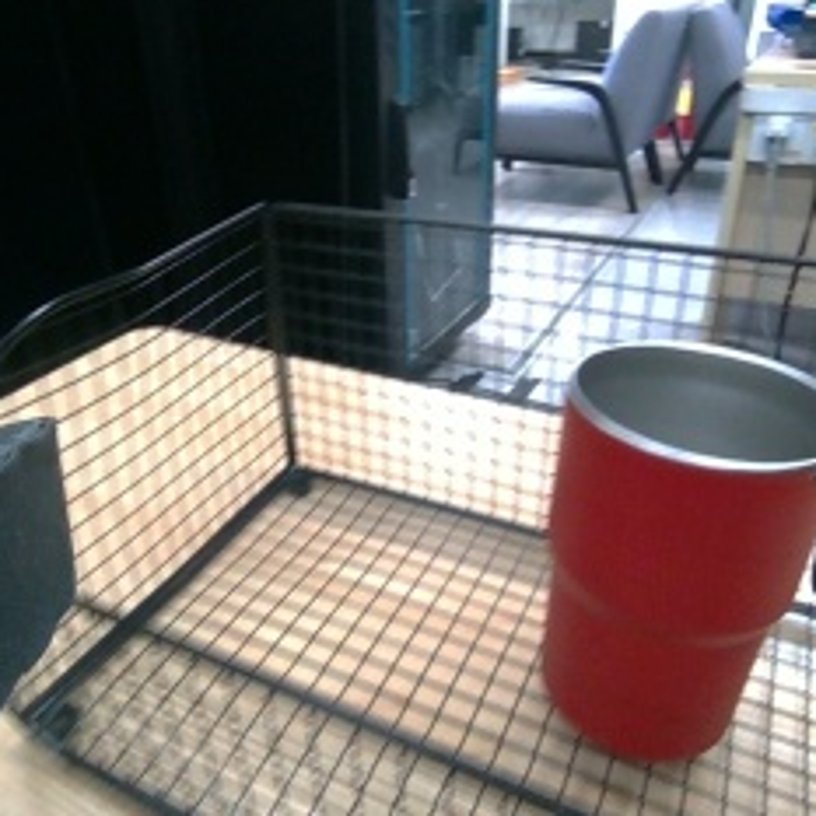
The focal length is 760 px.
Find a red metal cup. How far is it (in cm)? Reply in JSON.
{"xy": [688, 555], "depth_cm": 21.2}
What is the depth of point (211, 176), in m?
1.519
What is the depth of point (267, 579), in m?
0.373
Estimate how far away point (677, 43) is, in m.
3.104
